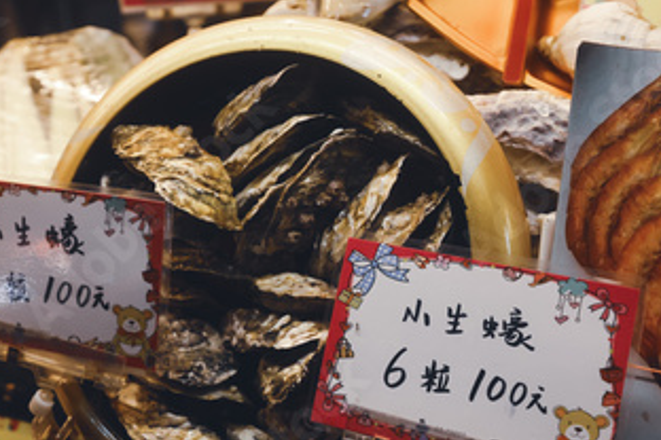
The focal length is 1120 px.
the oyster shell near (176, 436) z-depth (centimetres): 76.2
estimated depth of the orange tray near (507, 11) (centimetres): 82.3
